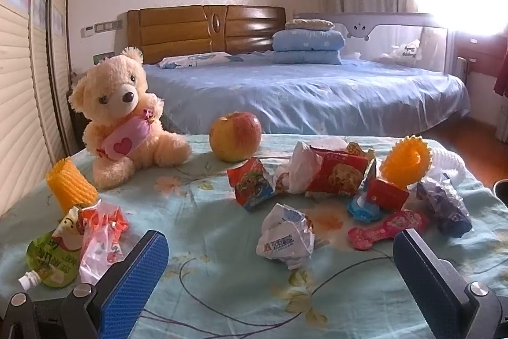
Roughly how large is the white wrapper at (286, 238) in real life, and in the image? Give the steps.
True span ≈ 5.1 cm
Edge pixels: (277, 259), (299, 212)
Apparent span = √((299 - 277)² + (259 - 212)²) = 52 px
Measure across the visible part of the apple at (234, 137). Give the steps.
True span ≈ 8.9 cm
Edge pixels: (209, 137), (261, 137)
Apparent span = 261 - 209 = 52 px
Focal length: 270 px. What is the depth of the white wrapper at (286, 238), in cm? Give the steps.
Distance = focal length × true span / apparent span = 270 × 5.1 / 52 = 26.5 cm
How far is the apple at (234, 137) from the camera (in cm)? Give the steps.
Distance = focal length × true span / apparent span = 270 × 8.9 / 52 = 46.2 cm
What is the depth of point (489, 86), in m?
1.994
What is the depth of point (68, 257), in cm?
22.1
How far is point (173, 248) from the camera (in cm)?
27.0
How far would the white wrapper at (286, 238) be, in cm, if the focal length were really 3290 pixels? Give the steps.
Distance = focal length × true span / apparent span = 3290 × 5.1 / 52 = 322.7 cm
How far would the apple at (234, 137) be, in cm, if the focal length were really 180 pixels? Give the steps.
Distance = focal length × true span / apparent span = 180 × 8.9 / 52 = 30.8 cm
